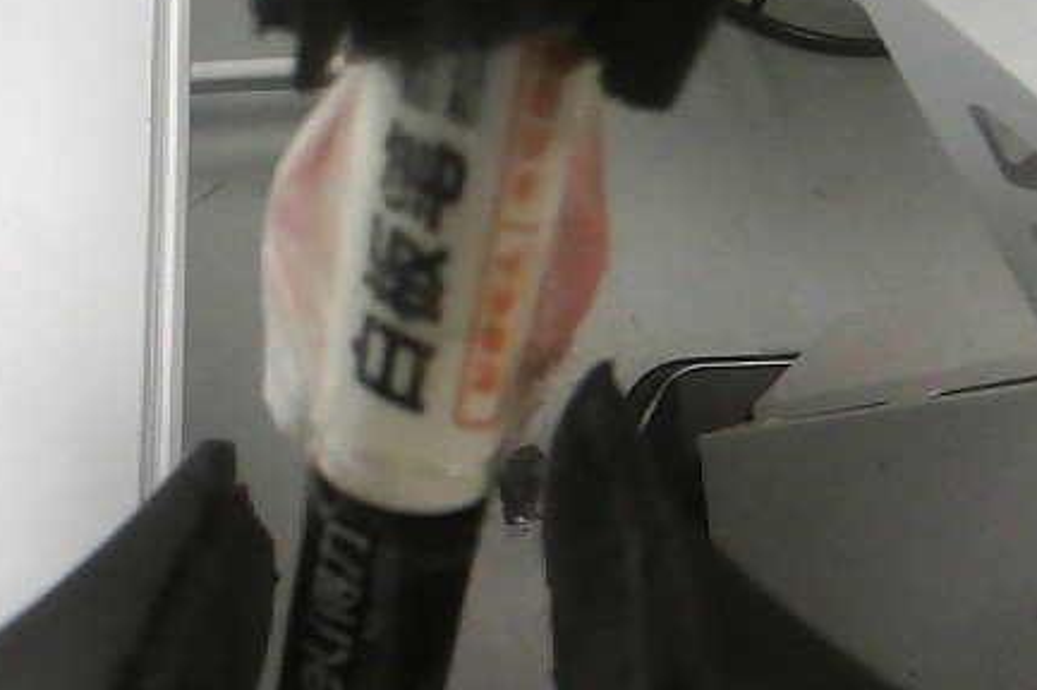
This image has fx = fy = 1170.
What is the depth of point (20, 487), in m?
0.352
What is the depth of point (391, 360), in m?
0.091
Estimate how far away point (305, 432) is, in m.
0.103
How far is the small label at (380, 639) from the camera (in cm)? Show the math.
Real size ~ 1.4 cm
Edge pixels: (290, 624), (450, 651)
Size in pixels = sqrt((450 - 290)**2 + (651 - 624)**2) = 162 px
Depth = focal length * real size / size in pixels = 1170 * 1.4 / 162 = 10.1 cm
